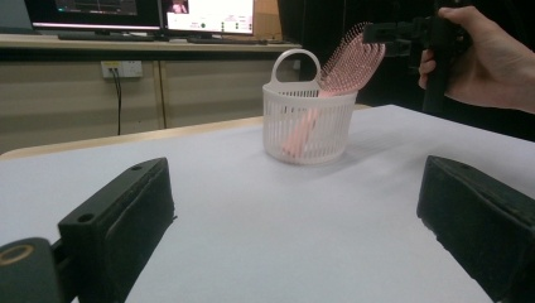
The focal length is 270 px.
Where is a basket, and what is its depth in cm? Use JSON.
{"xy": [307, 115], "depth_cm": 33.3}
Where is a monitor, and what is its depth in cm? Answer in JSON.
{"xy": [205, 18], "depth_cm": 170.7}
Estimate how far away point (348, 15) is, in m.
1.427
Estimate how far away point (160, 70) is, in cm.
138.7
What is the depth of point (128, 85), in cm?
132.2
